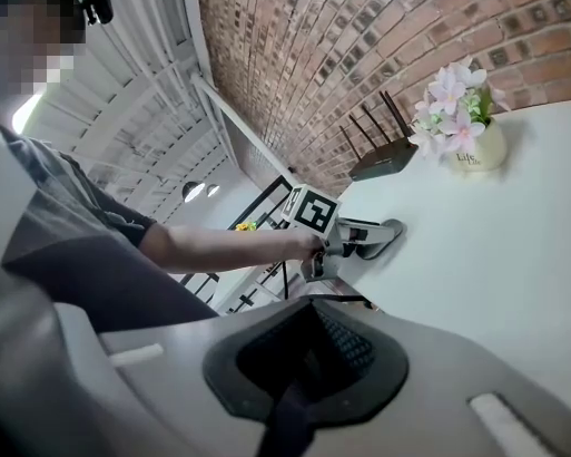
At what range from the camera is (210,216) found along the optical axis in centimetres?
406.7

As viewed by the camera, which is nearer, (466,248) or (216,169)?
(466,248)

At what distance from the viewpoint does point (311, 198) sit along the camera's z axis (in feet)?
0.813

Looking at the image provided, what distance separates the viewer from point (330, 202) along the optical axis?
0.808ft

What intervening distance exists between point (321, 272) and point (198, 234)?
0.783 ft

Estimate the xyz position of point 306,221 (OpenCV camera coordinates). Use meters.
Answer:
(0.032, -0.011, 0.252)

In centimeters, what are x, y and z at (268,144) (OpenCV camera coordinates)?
(-22.9, -103.2, 194.1)

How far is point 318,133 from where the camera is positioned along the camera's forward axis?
39.63 inches

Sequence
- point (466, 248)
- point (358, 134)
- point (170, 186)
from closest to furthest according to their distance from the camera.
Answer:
1. point (466, 248)
2. point (358, 134)
3. point (170, 186)

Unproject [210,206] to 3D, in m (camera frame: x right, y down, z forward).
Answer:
(-1.851, -0.515, 4.047)

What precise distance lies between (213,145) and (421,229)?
14.882 ft

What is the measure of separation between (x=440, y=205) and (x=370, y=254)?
0.169 meters

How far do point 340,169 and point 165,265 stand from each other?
1201 mm

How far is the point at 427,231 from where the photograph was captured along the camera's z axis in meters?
0.228

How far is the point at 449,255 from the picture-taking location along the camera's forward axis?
172mm

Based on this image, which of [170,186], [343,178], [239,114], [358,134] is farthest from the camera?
[170,186]

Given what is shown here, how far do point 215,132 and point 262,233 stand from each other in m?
4.048

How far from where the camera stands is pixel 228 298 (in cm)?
92.9

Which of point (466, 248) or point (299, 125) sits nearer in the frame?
point (466, 248)

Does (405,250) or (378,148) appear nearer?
(405,250)

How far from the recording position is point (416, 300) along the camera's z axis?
0.179m

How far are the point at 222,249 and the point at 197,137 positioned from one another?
3.881 m

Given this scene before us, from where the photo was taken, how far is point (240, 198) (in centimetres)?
411.3
